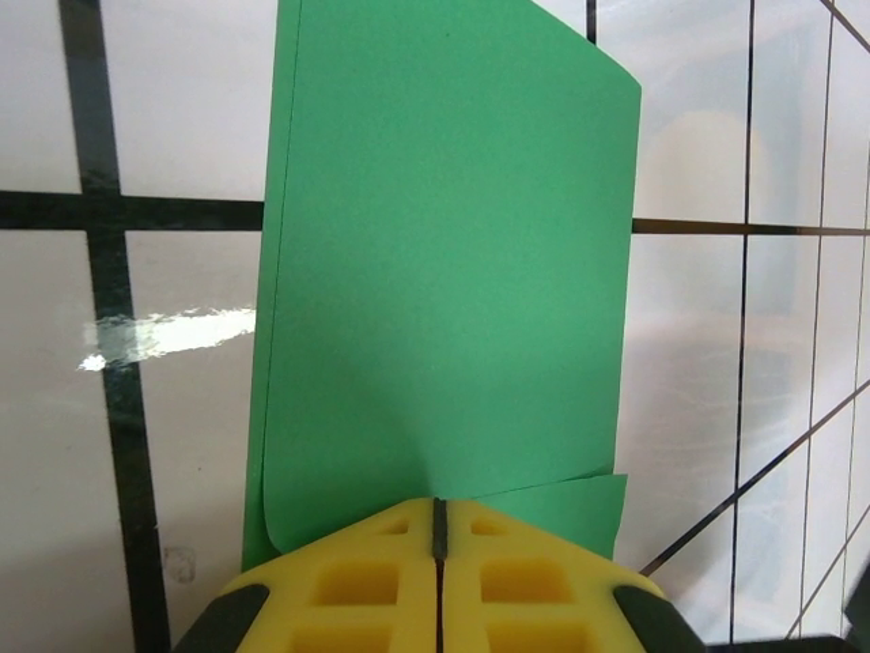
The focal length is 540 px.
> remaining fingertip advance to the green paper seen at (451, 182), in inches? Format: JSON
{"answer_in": 1.1}
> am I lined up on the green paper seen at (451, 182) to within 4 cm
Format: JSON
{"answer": false}
